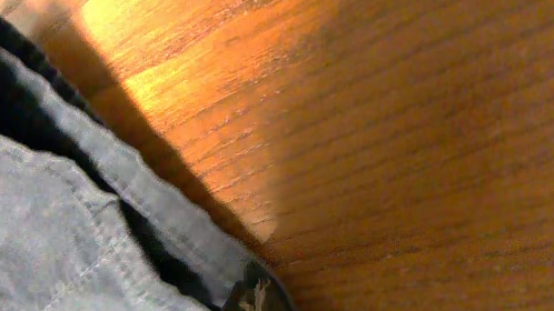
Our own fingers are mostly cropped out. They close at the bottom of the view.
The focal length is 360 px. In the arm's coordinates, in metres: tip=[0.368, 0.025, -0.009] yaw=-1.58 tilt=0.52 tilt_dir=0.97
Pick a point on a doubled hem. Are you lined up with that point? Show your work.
Doubled hem: at (68, 168)
Going straight down, the gripper lands at: (259, 301)
Offset right in the image ≈ -0.069 m
Offset up in the image ≈ 0.033 m
Image right, in the arm's axes = (cos(yaw), sin(yaw)) = (cos(-1.58), sin(-1.58)) = (-0.009, -1.000)
Image up, in the arm's axes = (-sin(yaw), cos(yaw)) = (1.000, -0.009)
Move = offset right * image right + offset up * image up = -0.069 * (-0.009, -1.000) + 0.033 * (1.000, -0.009) = (0.034, 0.069) m
Goal = tip + move = (0.368, 0.025) + (0.034, 0.069) = (0.402, 0.094) m
Length of the move = sqrt(0.034^2 + 0.069^2) = 0.077 m
Lined up (within 0.02 m)? 0.077 >= 0.02, so no
